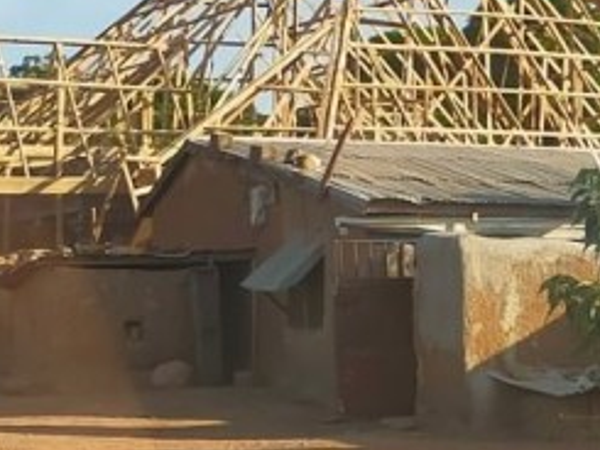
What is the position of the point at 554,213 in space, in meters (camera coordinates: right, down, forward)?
(3.04, -0.13, 21.53)

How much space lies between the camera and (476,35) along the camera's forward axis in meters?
32.6

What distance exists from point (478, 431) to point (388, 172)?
7.46m

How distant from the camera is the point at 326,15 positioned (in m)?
29.0

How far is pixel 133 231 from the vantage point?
27.6 m

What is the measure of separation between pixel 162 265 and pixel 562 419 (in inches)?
364

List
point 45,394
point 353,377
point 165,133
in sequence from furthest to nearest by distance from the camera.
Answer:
point 165,133, point 45,394, point 353,377

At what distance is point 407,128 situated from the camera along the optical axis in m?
29.0

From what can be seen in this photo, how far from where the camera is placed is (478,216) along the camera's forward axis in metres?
20.9

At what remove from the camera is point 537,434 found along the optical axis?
14.8 meters

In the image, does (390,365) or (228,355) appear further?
(228,355)

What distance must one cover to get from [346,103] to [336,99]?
141cm

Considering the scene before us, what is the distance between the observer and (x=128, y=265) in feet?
74.6

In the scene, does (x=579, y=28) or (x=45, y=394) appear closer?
(x=45, y=394)

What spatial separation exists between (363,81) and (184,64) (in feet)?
10.7

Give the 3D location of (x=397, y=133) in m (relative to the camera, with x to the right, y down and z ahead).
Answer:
(1.58, -1.48, 28.91)

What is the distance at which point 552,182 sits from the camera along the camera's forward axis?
23173 millimetres

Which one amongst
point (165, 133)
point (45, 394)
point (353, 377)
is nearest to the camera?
point (353, 377)

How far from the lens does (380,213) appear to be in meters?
19.8

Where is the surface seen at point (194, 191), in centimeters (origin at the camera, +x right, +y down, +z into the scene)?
(-145, -46, 2471)

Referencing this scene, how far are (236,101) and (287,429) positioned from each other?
39.4ft

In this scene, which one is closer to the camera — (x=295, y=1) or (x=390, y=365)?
(x=390, y=365)

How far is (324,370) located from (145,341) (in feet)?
12.5
